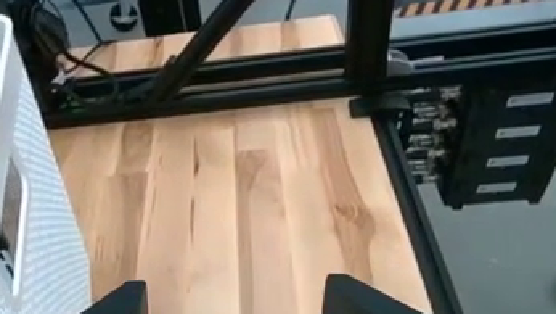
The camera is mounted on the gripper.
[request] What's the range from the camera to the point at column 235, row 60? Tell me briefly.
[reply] Its depth is about 63.1 cm.
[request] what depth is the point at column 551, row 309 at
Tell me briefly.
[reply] Roughly 116.4 cm from the viewpoint.
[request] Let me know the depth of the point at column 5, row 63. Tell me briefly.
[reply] I'd estimate 30.0 cm.
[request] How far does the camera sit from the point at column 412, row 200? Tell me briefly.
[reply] Somewhere near 48.4 cm.
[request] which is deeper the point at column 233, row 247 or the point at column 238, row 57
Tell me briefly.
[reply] The point at column 238, row 57, by depth.
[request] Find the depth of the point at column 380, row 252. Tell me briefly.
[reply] About 44.3 cm from the camera.
